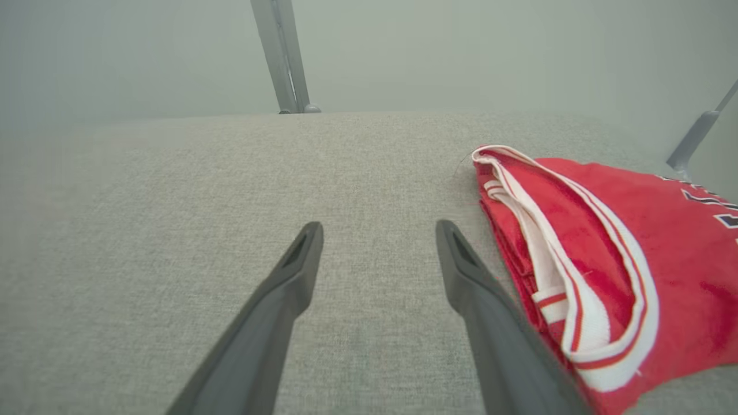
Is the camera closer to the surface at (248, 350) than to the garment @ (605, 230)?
Yes

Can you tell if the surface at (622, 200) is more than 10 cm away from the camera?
Yes

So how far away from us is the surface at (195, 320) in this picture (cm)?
15.8 cm

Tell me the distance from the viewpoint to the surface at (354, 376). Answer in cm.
13.8 cm

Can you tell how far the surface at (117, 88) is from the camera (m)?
0.574 m

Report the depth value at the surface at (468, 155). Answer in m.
0.266 m

